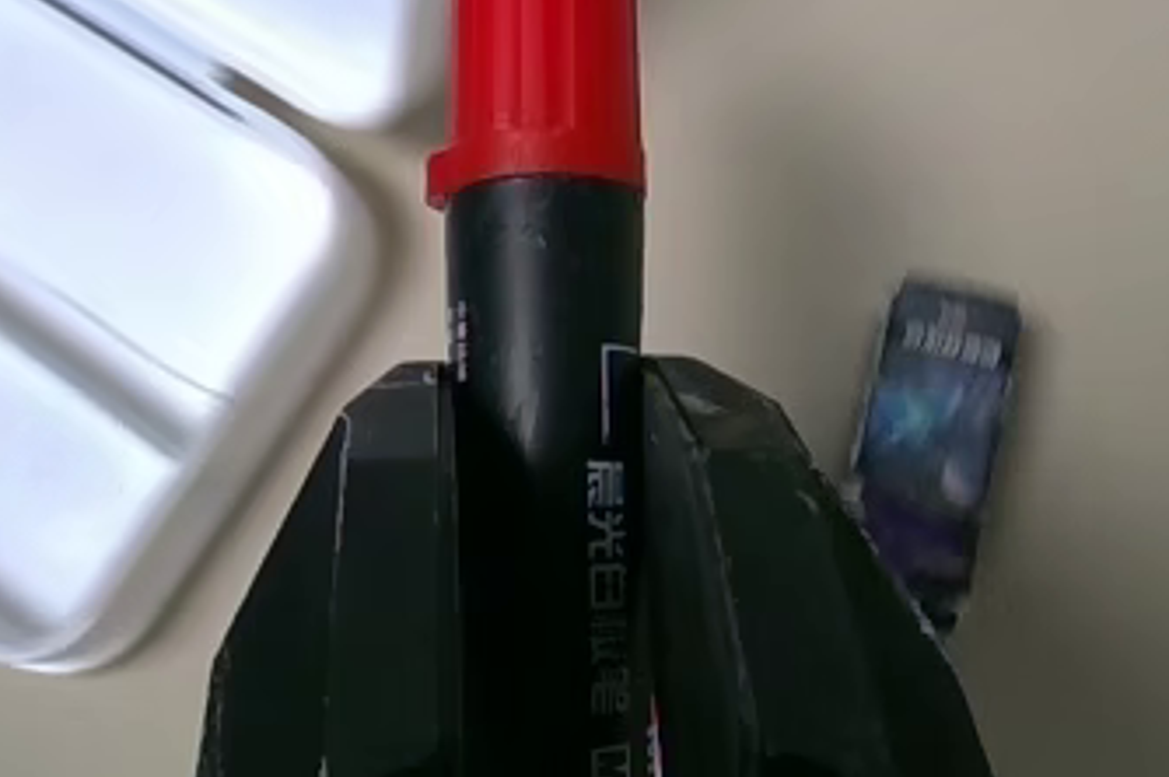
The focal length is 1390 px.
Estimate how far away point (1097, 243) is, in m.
0.20
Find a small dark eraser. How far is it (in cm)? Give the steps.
Position in the image: (939, 435)
Edge pixels: (855, 438), (1002, 471)
Size in pixels = sqrt((1002 - 855)^2 + (471 - 438)^2) = 151 px
True size: about 2.0 cm
Distance = focal length * true size / size in pixels = 1390 * 2.0 / 151 = 18.4 cm
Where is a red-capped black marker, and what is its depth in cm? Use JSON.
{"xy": [551, 264], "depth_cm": 11.7}
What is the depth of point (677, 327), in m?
0.21
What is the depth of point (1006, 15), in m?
0.21
